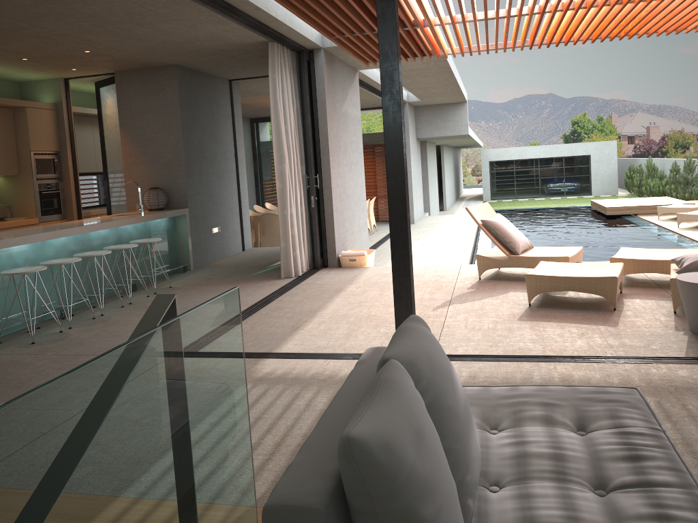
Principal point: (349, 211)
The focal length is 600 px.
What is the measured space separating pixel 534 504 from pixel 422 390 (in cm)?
46

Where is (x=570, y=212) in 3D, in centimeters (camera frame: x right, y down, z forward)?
(612, 5, 1663)

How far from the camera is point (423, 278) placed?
7.08 m

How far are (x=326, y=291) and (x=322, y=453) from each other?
542cm

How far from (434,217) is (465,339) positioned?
1325cm

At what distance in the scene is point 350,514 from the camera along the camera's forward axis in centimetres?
116

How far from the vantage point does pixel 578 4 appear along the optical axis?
19.2 feet

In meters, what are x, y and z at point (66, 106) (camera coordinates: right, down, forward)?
(-4.26, -1.58, 9.09)

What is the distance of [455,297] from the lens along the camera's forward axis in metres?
6.03

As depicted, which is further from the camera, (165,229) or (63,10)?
(165,229)

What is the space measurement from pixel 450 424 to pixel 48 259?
5.66 meters

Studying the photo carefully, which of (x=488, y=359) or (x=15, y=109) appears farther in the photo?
(x=15, y=109)

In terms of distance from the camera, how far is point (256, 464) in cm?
281

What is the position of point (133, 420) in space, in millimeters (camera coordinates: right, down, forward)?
(-508, 494, 1420)

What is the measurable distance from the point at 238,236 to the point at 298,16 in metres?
5.46

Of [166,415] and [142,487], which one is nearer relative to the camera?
[142,487]

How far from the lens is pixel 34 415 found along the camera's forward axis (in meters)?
1.12

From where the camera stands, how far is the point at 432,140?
20540 millimetres

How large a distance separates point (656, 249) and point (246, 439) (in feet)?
18.6

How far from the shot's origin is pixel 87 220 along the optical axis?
7.28 meters

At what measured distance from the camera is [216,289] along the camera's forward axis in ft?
23.5

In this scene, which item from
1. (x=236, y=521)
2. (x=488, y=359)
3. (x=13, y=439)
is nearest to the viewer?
(x=13, y=439)

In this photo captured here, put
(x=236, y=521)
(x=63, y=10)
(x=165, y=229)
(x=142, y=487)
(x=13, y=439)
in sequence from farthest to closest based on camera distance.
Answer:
(x=165, y=229) > (x=63, y=10) > (x=236, y=521) > (x=142, y=487) > (x=13, y=439)
